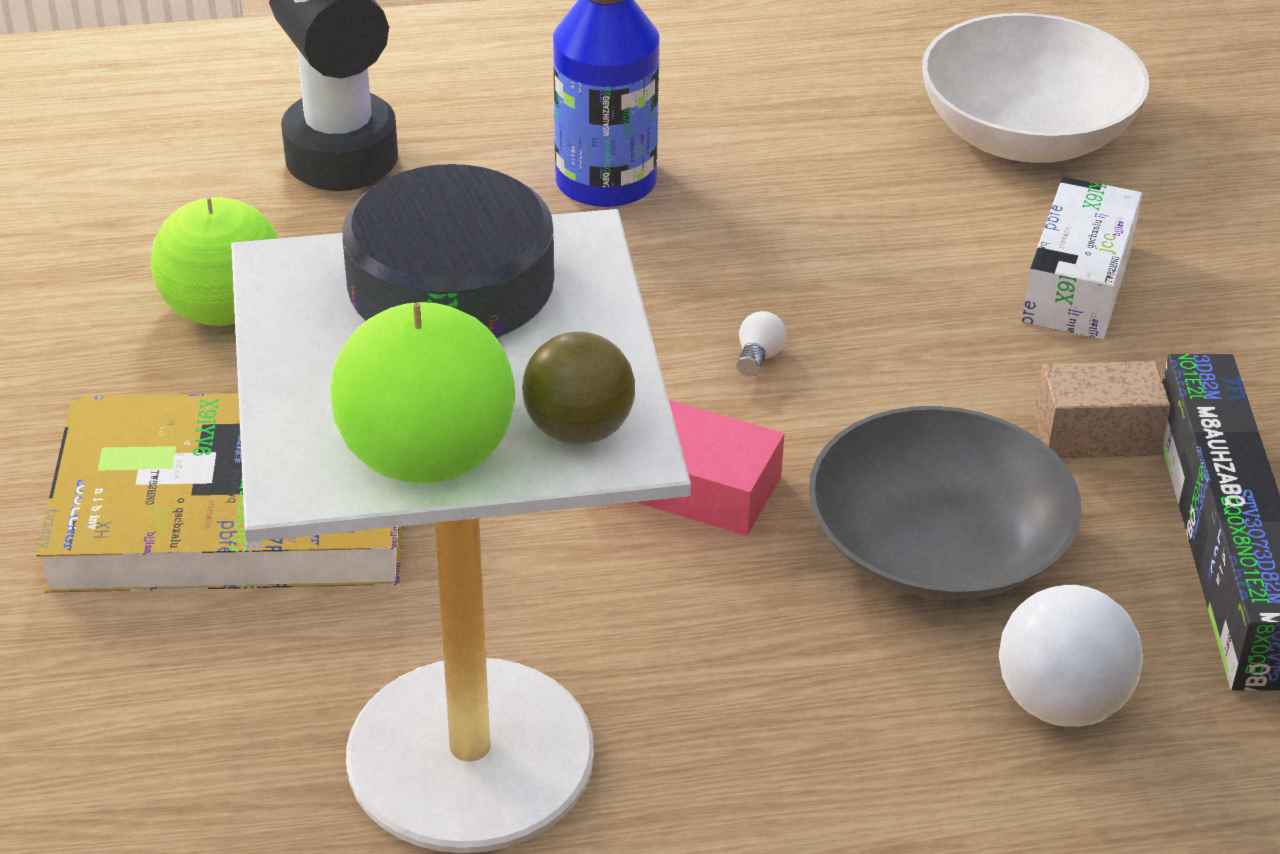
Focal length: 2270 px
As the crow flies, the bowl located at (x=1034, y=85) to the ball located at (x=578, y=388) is 74 centimeters.
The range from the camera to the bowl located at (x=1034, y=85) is 149 centimeters.
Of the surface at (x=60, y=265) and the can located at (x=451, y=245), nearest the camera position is the can located at (x=451, y=245).
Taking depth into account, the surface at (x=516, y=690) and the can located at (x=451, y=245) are 27 centimeters apart.
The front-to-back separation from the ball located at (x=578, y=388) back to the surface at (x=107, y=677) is 27 centimeters.
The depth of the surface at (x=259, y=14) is 319 centimeters.
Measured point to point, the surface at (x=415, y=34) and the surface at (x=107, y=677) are 60 centimeters apart.
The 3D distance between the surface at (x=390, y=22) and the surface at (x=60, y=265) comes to 33 centimeters.
